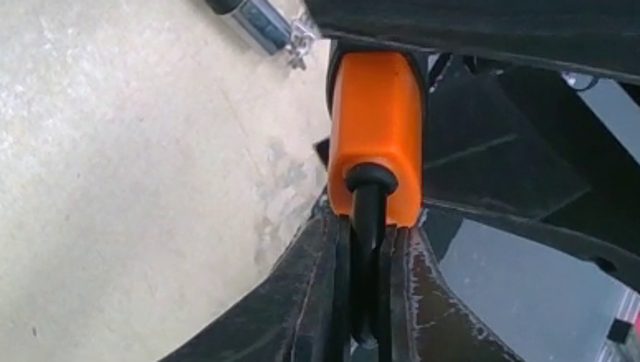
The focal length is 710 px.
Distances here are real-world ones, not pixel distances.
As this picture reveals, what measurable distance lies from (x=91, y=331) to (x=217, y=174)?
0.101 m

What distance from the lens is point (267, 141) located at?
431 mm

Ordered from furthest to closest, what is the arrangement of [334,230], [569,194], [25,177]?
[25,177] → [569,194] → [334,230]

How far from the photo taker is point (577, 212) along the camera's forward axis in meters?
0.180

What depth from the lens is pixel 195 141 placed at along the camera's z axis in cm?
39.5

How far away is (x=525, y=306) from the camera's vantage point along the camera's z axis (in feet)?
2.285

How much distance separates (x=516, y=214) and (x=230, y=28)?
0.253 m

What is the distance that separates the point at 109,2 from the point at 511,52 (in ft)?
0.851

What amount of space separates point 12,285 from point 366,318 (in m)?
0.260

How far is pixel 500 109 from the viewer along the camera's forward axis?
0.195 meters

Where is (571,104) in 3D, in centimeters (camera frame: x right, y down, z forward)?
(7.2, -2.2, 19.6)

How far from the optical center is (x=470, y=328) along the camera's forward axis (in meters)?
0.088

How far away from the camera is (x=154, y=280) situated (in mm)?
396

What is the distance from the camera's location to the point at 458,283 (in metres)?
0.600

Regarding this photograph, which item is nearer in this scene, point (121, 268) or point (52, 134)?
point (52, 134)

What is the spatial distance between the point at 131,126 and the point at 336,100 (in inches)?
9.30

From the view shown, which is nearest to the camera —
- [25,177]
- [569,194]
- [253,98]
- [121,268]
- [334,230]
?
[334,230]

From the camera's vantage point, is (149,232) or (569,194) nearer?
(569,194)

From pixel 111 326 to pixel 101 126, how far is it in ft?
0.338

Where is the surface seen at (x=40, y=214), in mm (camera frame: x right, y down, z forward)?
(-126, 14, 344)

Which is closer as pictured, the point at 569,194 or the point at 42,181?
the point at 569,194

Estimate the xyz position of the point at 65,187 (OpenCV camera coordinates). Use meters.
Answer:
(-0.117, 0.002, 0.349)

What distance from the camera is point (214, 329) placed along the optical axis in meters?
0.091
